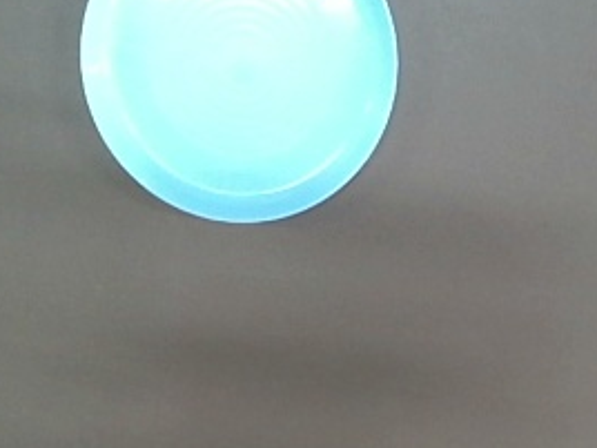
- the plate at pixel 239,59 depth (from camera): 53.7 cm.
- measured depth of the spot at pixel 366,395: 57.9 cm.
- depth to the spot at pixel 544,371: 57.7 cm.
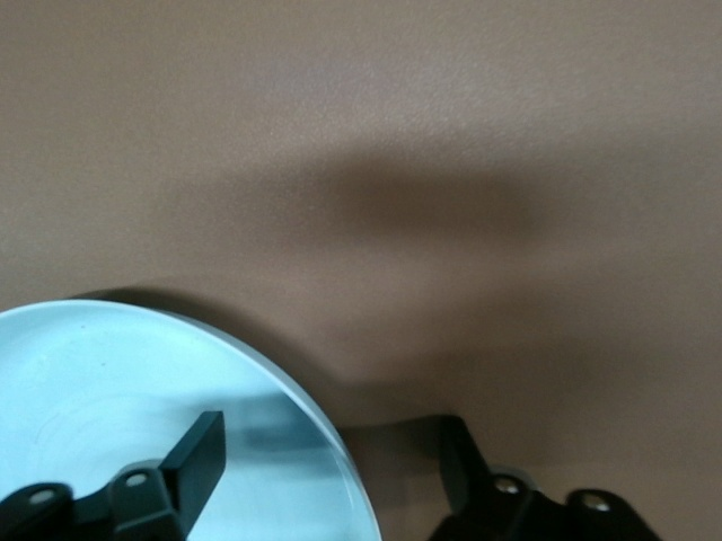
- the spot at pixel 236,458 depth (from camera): 15.3 cm.
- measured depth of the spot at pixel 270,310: 14.6 cm.
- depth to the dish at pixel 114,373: 15.6 cm.
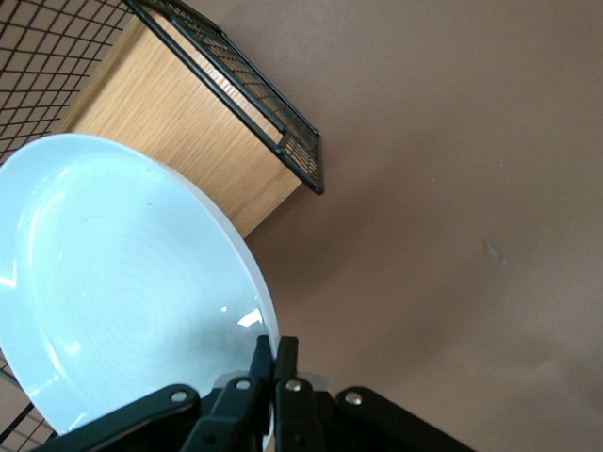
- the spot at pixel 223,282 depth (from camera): 16.0 cm.
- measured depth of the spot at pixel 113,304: 18.9 cm.
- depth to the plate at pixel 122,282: 18.3 cm.
